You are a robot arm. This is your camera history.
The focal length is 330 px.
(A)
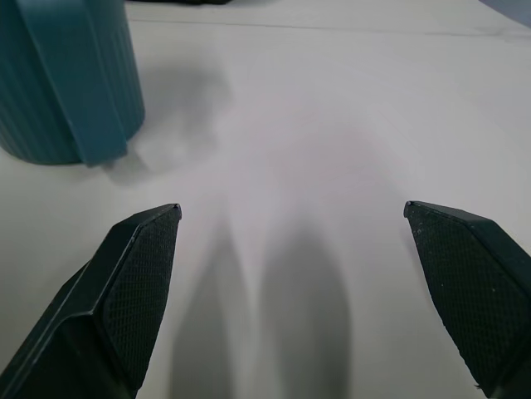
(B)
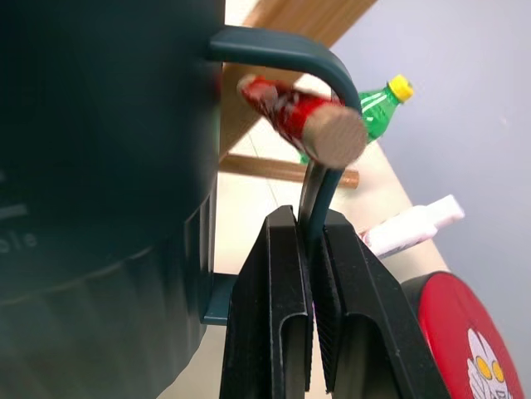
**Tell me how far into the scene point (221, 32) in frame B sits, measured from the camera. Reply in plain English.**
Relative to the camera, point (221, 32) in frame B sits at a depth of 6.0 cm.

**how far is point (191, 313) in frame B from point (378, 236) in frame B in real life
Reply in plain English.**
The segment joining point (378, 236) in frame B and point (191, 313) in frame B has a length of 27.4 cm.

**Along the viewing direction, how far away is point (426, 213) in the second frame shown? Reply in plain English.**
From where the picture was taken, point (426, 213) in the second frame shown is about 31.4 cm away.

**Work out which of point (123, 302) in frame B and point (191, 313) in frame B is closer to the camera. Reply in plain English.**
In the comparison between point (123, 302) in frame B and point (191, 313) in frame B, the closer to the camera is point (123, 302) in frame B.

